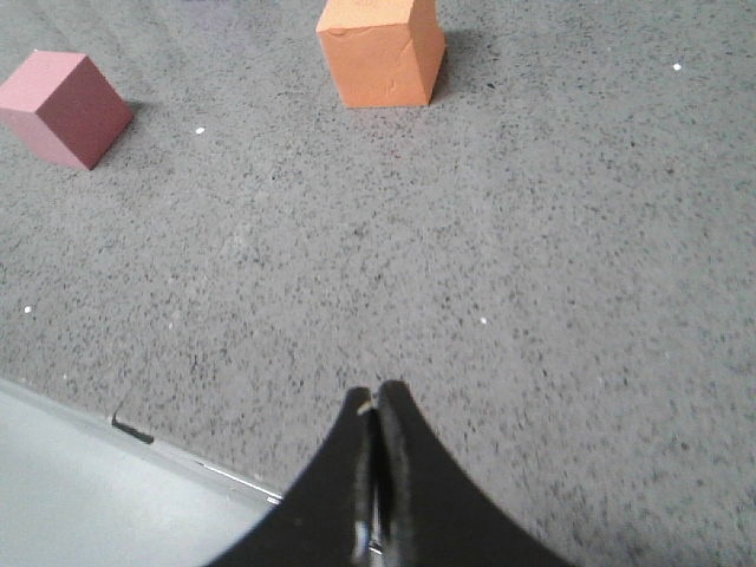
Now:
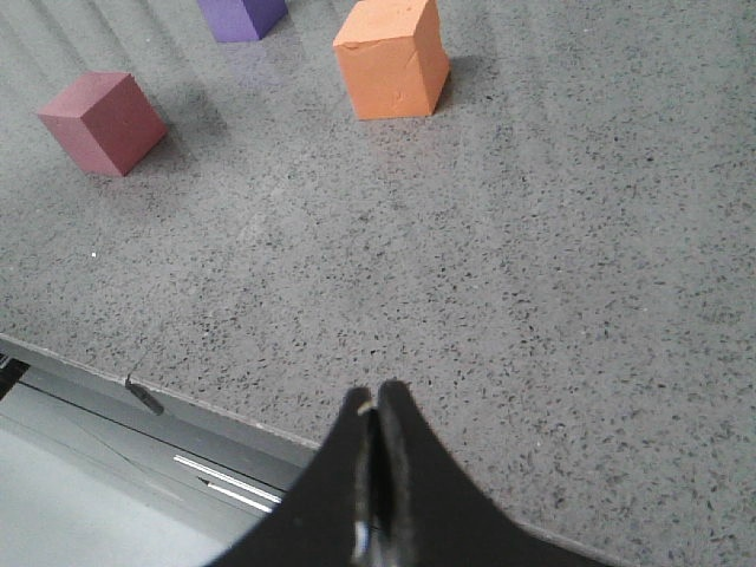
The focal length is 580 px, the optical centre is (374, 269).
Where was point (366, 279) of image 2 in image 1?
[365, 307]
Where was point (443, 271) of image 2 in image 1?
[448, 300]
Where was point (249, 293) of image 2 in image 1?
[239, 320]
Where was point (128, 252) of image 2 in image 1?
[102, 265]
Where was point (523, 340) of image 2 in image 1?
[537, 387]
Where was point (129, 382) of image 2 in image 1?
[115, 421]
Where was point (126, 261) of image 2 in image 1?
[102, 276]
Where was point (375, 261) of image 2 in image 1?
[373, 286]
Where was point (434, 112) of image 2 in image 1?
[430, 102]
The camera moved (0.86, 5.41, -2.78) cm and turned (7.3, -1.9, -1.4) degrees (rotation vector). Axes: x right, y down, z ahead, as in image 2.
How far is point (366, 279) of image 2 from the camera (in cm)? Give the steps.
In image 1: (365, 307)
Lens distortion: small
Without the rotation = (365, 307) rotated by (-7.3, 1.9, 1.4) degrees = (382, 382)
Parallax in y = 382 - 279 = 103 px
Pixels from centre = 382 - 269 = 113 px
Depth = (focal length * move down - pixels from centre * move ahead) / parallax = (580 * 5.41 - 113 * (-2.78)) / 103 = (3137.8 - (-314.14)) / 103 = 3451.94 / 103 = 33.5 cm
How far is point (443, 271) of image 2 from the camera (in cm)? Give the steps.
In image 1: (448, 300)
Lens distortion: small
Without the rotation = (448, 300) rotated by (-7.3, 1.9, 1.4) degrees = (467, 377)
Parallax in y = 377 - 271 = 106 px
Pixels from centre = 377 - 269 = 108 px
Depth = (focal length * move down - pixels from centre * move ahead) / parallax = (580 * 5.41 - 108 * (-2.78)) / 106 = (3137.8 - (-300.24)) / 106 = 3438.04 / 106 = 32.4 cm
